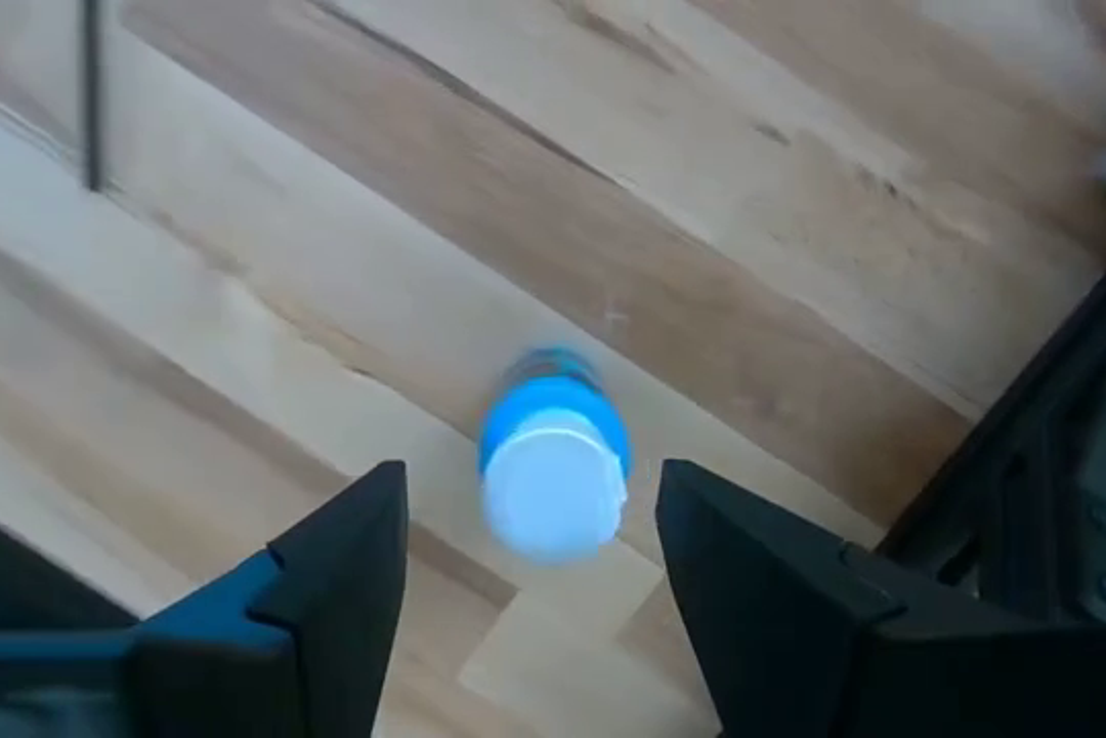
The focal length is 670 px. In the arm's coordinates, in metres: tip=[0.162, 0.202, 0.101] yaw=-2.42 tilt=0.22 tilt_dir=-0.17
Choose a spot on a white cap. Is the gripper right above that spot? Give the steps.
White cap: at (556, 480)
Going straight down, the gripper lands at: (548, 455)
Error right in the image: about 0.002 m
Error up in the image: about -0.005 m
Image right, in the arm's axes = (cos(yaw), sin(yaw)) = (cos(-2.42), sin(-2.42)) = (-0.751, -0.661)
Image up, in the arm's axes = (-sin(yaw), cos(yaw)) = (0.661, -0.751)
Move = error right * image right + error up * image up = 0.002 * (-0.751, -0.661) + (-0.005) * (0.661, -0.751) = (-0.005, 0.002) m
New position = tip + move = (0.162, 0.202) + (-0.005, 0.002) = (0.157, 0.204) m
Length of the move = sqrt((-0.005)^2 + 0.002^2) = 0.005 m
Lined up (within 0.02 m)? 0.005 < 0.02, so yes
